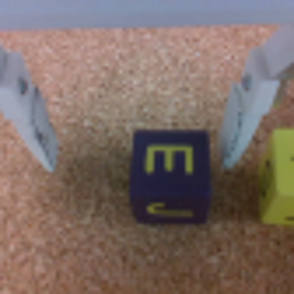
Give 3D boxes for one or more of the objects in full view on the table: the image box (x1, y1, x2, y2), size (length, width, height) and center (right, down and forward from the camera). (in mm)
1. dark purple cube: [130, 130, 210, 224]; [35, 34, 35]; [12, 16, 178] mm

